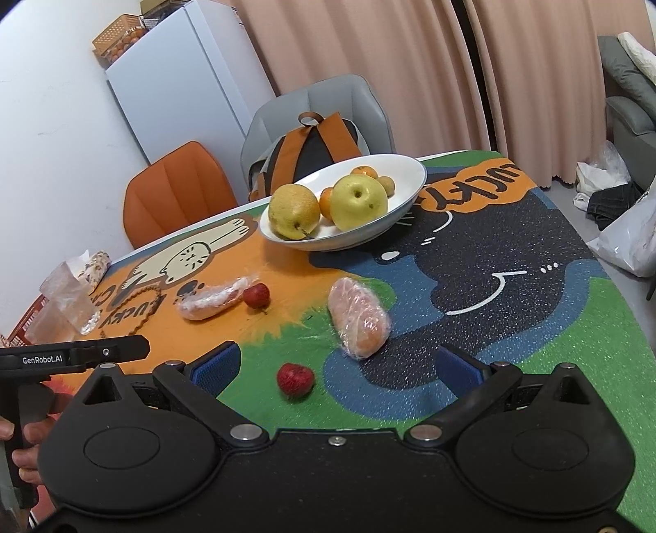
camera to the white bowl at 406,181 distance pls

Around 0.348 m.

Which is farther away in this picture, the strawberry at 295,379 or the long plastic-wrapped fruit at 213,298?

The long plastic-wrapped fruit lies farther out.

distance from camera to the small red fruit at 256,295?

Somewhere near 0.280 m.

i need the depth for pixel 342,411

0.180 m, roughly.

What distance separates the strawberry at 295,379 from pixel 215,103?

It comes to 1.121 m.

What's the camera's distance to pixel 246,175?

About 0.869 m.

